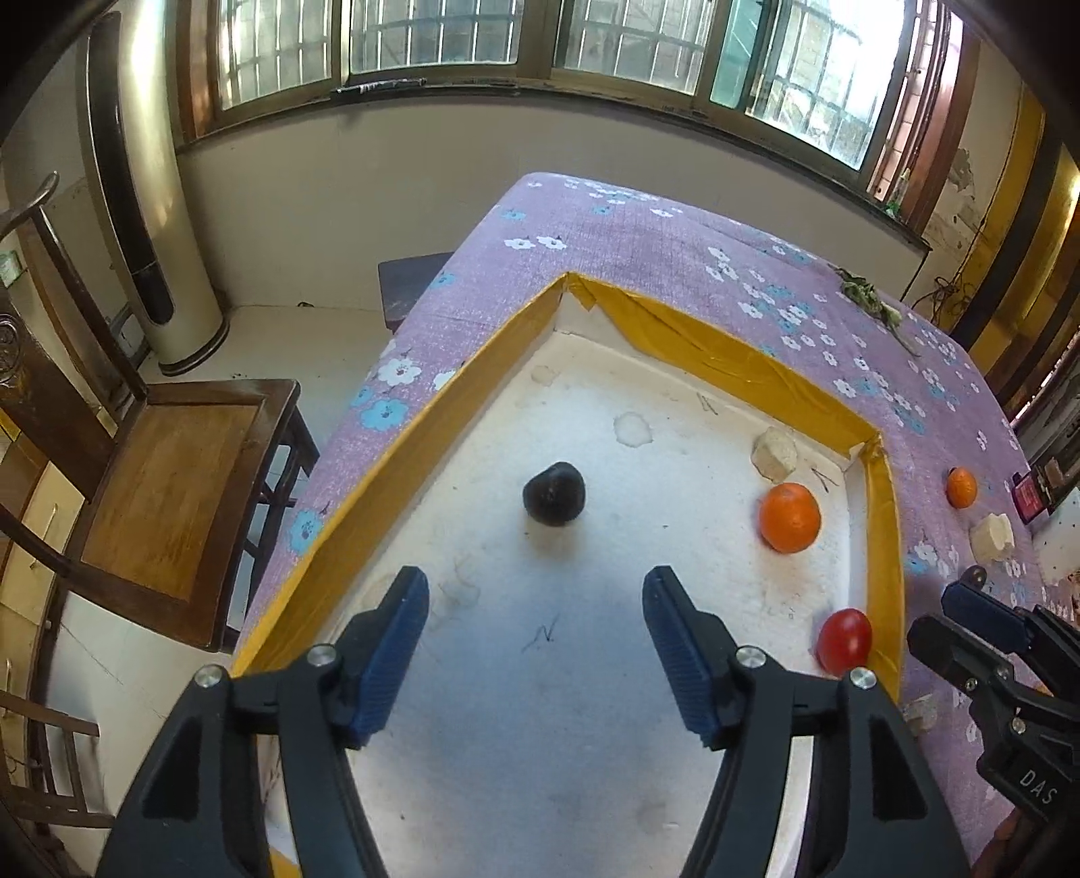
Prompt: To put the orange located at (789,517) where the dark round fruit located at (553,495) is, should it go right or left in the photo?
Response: left

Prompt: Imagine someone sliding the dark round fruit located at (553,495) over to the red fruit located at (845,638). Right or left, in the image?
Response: right

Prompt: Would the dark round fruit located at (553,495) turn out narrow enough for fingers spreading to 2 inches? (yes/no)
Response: yes

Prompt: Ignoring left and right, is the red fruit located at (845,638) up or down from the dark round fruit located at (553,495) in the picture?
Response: down

